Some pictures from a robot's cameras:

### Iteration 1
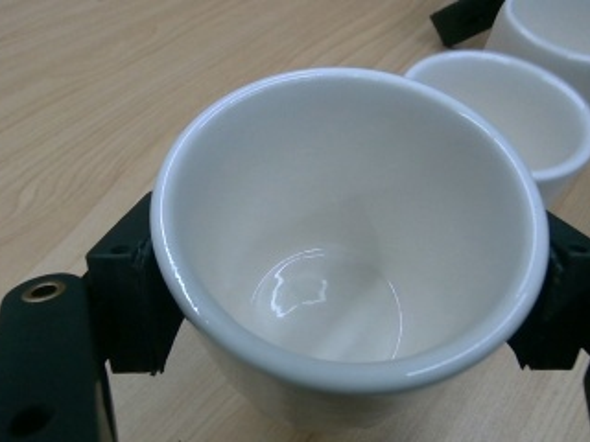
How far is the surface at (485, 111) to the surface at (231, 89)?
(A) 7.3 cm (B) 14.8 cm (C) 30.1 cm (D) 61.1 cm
B
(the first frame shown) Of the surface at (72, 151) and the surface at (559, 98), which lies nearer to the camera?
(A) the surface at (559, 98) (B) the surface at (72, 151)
A

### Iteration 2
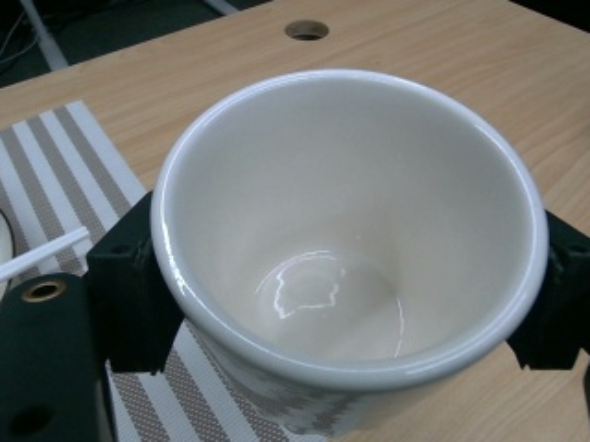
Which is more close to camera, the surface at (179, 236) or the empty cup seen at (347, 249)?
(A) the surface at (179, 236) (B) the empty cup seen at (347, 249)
A
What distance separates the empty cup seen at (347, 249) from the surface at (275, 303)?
2.8 cm
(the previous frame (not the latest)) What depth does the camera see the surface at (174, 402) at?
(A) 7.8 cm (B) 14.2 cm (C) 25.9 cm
B

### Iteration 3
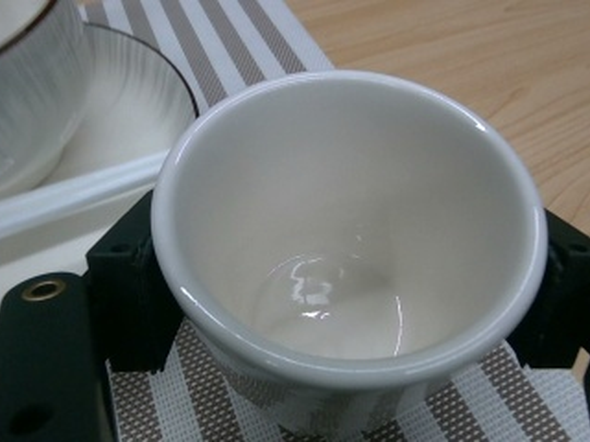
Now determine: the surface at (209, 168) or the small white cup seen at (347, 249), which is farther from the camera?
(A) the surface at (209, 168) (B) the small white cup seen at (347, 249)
B

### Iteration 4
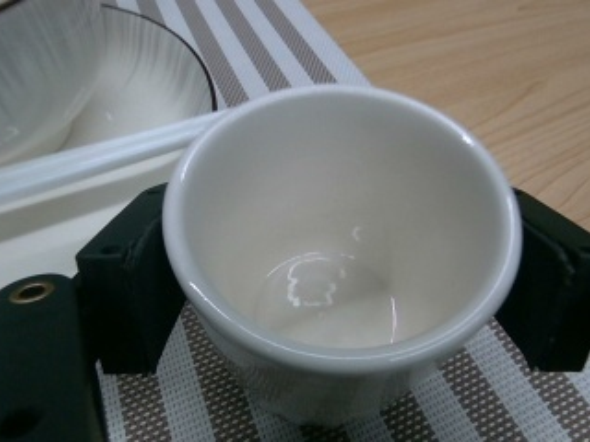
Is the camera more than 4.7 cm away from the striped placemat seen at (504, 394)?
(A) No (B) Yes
B
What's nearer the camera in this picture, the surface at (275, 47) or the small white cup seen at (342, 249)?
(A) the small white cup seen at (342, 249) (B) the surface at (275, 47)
A
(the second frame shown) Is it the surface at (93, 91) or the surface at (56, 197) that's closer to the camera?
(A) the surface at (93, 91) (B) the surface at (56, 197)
B
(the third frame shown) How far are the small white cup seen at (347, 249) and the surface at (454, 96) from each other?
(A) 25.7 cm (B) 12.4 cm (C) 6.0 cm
B
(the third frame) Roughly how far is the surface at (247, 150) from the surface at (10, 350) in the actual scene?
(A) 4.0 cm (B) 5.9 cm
B
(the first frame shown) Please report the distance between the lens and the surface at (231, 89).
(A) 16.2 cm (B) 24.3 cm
B
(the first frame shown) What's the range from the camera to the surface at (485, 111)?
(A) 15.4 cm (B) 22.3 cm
A
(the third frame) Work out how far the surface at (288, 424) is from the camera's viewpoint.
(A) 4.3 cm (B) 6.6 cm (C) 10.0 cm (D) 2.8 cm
C
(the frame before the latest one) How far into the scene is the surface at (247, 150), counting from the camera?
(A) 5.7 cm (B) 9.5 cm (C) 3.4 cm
B
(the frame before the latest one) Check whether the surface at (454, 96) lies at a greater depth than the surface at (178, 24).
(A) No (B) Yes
A
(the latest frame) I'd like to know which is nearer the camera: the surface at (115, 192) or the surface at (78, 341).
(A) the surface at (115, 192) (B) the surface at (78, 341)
B
